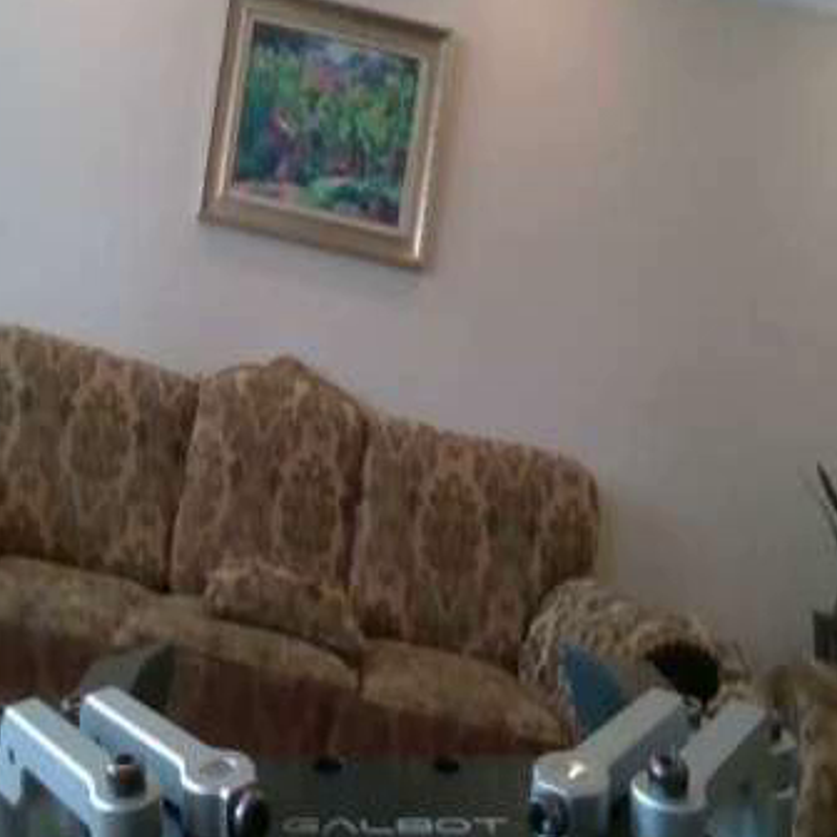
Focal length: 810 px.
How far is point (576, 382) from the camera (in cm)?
287.5
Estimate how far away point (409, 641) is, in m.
2.425
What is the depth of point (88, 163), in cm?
286.7
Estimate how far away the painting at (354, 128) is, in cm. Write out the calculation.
Actual span: about 78.1 cm
Endpoints: (218, 109), (437, 141)
Apparent span = sqrt((437 - 218)^2 + (141 - 109)^2) = 221 px
Depth = focal length * actual span / apparent span = 810 * 78.1 / 221 = 286.2 cm
